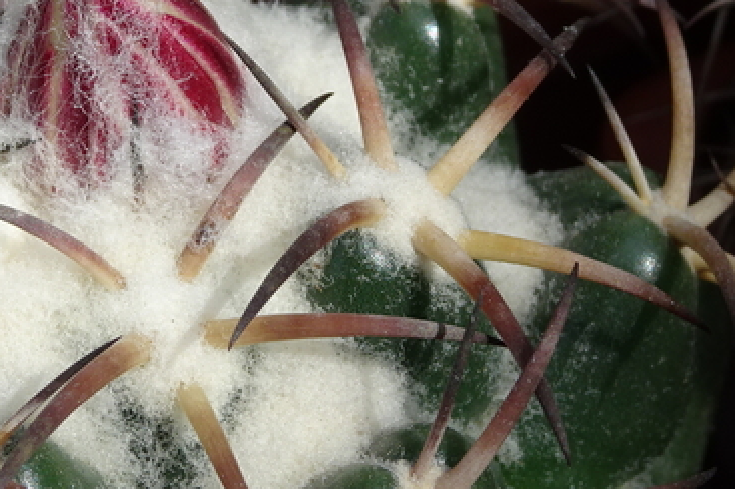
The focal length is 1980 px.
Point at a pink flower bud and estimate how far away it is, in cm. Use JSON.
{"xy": [121, 75], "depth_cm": 11.9}
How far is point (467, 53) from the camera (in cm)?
13.4
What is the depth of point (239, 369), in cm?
11.9
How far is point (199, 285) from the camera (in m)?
0.118
